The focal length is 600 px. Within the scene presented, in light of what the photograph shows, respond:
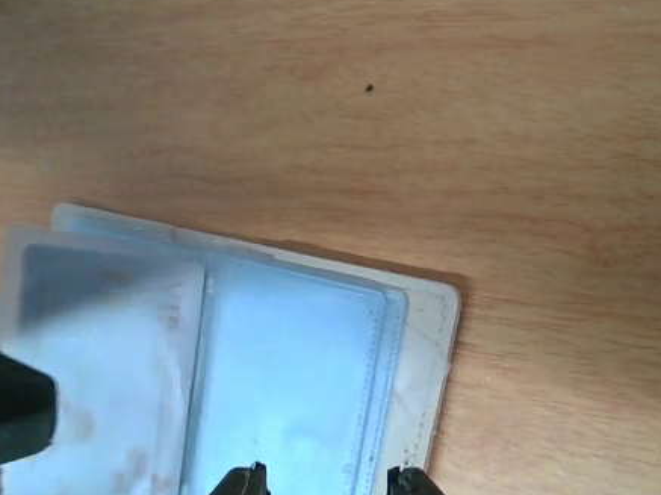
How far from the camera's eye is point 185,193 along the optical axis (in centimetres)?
20.1

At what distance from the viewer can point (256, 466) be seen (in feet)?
0.57

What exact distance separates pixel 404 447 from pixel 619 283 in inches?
2.80

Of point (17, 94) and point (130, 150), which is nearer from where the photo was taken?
point (130, 150)

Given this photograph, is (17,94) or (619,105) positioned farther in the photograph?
(17,94)

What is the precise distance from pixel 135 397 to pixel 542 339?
121 millimetres

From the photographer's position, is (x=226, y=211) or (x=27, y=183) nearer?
(x=226, y=211)

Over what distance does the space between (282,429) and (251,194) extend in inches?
2.88

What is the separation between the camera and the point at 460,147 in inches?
6.24

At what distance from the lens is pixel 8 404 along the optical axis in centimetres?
12.2

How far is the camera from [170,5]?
203 mm

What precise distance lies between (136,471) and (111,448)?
0.01 metres

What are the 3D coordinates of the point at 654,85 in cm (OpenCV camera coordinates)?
(7.4, -3.7, 13.8)

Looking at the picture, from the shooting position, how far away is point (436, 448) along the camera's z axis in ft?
0.53

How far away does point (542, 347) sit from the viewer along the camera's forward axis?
149 millimetres

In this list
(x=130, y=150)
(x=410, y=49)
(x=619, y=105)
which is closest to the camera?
(x=619, y=105)

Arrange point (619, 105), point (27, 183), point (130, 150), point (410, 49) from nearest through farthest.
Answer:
point (619, 105)
point (410, 49)
point (130, 150)
point (27, 183)

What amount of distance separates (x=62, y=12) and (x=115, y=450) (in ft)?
0.53

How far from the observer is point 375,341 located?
0.17 metres

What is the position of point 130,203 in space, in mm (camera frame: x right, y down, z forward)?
(-71, -15, 212)

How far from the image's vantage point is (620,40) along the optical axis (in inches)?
5.56

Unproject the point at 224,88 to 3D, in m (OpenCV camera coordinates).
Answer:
(-0.034, -0.050, 0.193)
